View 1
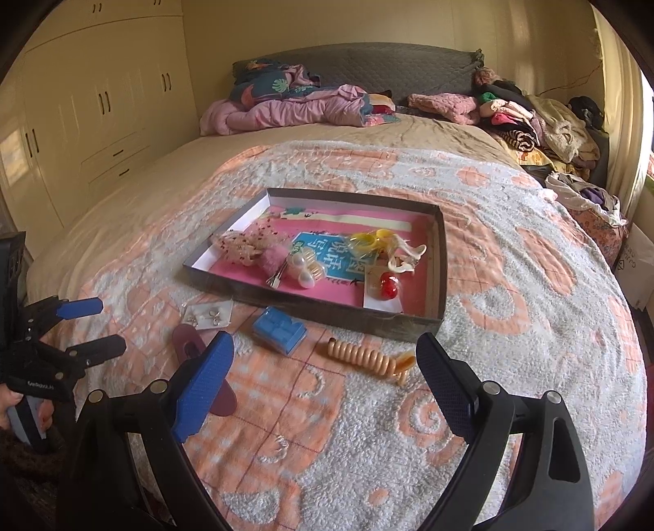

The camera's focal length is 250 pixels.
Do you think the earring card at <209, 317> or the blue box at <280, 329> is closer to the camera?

the blue box

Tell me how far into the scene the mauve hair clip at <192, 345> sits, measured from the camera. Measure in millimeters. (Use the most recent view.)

roughly 220 millimeters

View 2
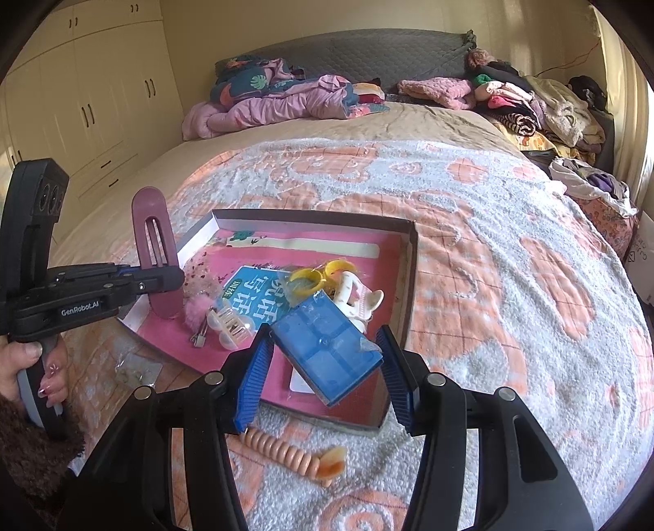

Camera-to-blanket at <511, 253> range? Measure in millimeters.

roughly 257 millimeters

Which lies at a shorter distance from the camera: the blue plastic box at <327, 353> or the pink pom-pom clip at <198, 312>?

the blue plastic box

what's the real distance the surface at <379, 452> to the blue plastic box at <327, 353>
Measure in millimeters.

roughly 113 millimeters

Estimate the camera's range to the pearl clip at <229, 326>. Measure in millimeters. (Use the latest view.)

roughly 203 millimeters

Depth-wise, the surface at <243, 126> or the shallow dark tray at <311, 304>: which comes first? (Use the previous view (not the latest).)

the shallow dark tray at <311, 304>

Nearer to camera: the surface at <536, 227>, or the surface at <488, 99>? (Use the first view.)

the surface at <536, 227>

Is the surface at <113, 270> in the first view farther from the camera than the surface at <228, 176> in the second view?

no

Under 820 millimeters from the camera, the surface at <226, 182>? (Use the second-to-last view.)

yes

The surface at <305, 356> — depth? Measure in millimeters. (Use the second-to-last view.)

roughly 223 millimeters

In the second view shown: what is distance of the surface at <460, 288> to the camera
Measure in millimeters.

roughly 233 millimeters

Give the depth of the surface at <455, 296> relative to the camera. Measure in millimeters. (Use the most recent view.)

roughly 227 millimeters

